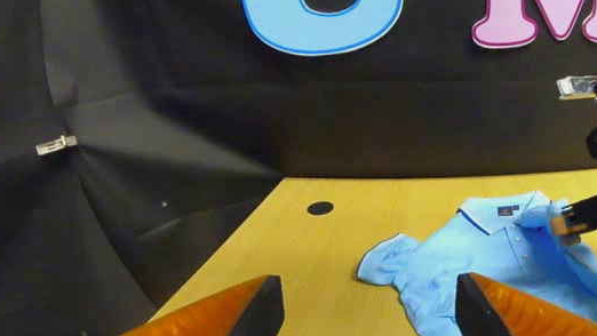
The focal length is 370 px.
<question>please estimate depth for the spot at (156, 72)
[inches] A rough figure will do. Format: JSON</question>
<answer>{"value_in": 28}</answer>
<question>please estimate depth for the spot at (178, 70)
[inches] A rough figure will do. Format: JSON</question>
<answer>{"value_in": 28}</answer>
<question>please estimate depth for the spot at (327, 10)
[inches] A rough figure will do. Format: JSON</question>
<answer>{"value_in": 22}</answer>
<question>please estimate depth for the spot at (499, 23)
[inches] A rough figure will do. Format: JSON</question>
<answer>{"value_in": 19}</answer>
<question>please estimate depth for the spot at (152, 133)
[inches] A rough figure will do. Format: JSON</question>
<answer>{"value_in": 30}</answer>
